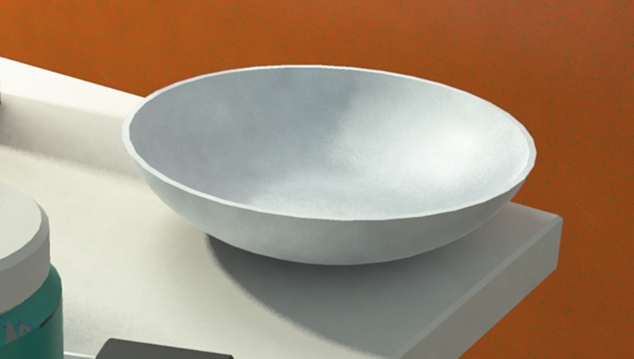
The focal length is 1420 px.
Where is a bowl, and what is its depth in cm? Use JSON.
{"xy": [327, 160], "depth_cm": 69.5}
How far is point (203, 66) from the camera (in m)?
0.96
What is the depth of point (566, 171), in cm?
83.6
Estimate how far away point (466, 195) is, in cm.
64.9
